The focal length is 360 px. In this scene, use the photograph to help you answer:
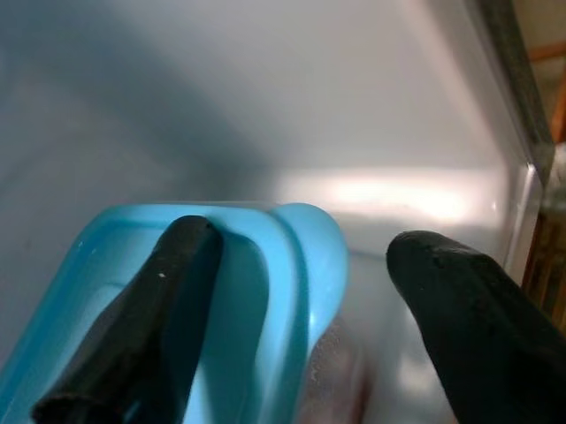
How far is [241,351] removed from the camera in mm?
84

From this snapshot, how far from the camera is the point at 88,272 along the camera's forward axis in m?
0.146

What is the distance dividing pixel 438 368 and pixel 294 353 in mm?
30

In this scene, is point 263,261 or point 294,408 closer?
point 294,408

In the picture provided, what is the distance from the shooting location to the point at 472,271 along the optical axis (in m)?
0.070

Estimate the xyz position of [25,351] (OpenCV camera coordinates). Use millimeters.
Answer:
(-99, 55, 136)

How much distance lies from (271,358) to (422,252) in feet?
0.138

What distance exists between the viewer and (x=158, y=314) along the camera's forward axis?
61mm

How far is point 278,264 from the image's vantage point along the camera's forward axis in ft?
0.290

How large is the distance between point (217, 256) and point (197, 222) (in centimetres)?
1.1

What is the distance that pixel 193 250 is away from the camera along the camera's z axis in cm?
7.9

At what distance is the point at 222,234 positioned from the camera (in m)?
0.099

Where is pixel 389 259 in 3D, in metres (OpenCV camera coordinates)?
(0.029, 0.014, 0.098)

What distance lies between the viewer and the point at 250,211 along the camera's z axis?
4.04 inches

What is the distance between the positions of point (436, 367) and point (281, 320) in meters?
0.034

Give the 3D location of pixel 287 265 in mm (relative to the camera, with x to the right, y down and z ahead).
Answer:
(1, 14, 87)

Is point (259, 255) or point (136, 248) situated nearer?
point (259, 255)

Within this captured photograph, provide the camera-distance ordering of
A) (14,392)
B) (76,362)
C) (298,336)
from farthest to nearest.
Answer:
(14,392) > (298,336) > (76,362)

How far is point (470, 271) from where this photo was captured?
7.0cm

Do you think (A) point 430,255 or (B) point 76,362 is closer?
(B) point 76,362

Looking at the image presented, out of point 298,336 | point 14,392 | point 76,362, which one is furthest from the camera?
point 14,392

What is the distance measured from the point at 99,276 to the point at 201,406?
82 millimetres
